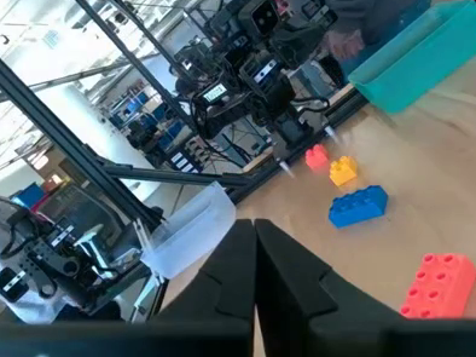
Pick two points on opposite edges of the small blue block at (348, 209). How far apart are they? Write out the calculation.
Actual size ≈ 6.9 cm
Edge pixels: (328, 216), (387, 197)
Apparent size = √((387 − 328)² + (216 − 197)²) = 62 px
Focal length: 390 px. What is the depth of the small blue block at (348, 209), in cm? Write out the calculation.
Depth = focal length × actual size ÷ apparent size = 390 × 6.9 ÷ 62 = 43.4 cm
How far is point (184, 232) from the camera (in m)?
0.709
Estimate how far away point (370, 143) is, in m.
0.586
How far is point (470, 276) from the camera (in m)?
0.284
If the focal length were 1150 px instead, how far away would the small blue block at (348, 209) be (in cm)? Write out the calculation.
Depth = focal length × actual size ÷ apparent size = 1150 × 6.9 ÷ 62 = 128.0 cm
